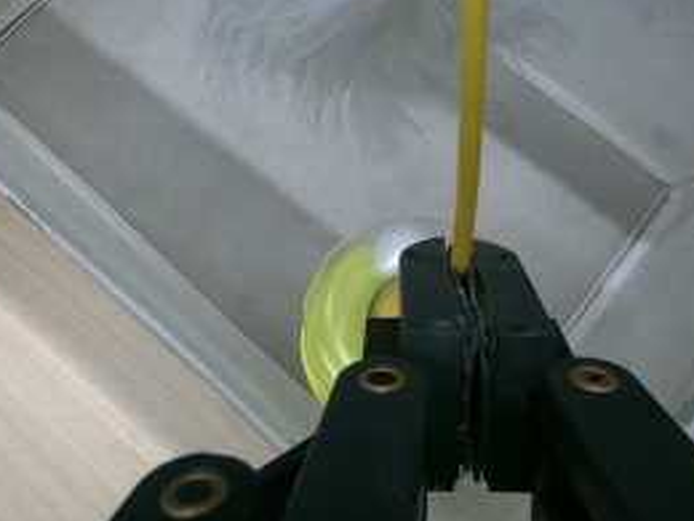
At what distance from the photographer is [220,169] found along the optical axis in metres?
0.410

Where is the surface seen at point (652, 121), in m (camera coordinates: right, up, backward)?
(0.197, 0.089, -0.354)

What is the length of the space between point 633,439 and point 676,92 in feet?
1.082

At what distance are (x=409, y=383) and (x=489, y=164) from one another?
0.346 meters

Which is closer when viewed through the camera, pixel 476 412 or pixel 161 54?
pixel 476 412

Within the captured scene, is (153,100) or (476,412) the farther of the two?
(153,100)

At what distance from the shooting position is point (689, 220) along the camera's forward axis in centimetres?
32.5

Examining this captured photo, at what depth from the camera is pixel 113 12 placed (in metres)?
0.444

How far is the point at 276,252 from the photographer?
39.5 centimetres

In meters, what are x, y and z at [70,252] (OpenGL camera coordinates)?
(-0.091, 0.003, -0.202)

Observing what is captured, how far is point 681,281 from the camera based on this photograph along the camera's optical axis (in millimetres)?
267

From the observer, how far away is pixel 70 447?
384 mm

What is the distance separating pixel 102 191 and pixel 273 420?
11.20 inches

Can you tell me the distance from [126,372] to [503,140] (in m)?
0.296

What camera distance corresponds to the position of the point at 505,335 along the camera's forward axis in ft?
0.257

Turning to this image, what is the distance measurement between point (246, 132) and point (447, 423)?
0.360m

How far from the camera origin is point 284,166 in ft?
1.336

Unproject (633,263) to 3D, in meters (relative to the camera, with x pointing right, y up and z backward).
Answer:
(0.193, -0.002, -0.372)

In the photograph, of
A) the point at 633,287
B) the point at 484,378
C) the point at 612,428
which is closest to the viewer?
the point at 612,428

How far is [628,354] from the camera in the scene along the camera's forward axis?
0.268 metres

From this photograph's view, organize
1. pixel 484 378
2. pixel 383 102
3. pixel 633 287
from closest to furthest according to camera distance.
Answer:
pixel 484 378 → pixel 633 287 → pixel 383 102

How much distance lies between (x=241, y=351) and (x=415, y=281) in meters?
0.276
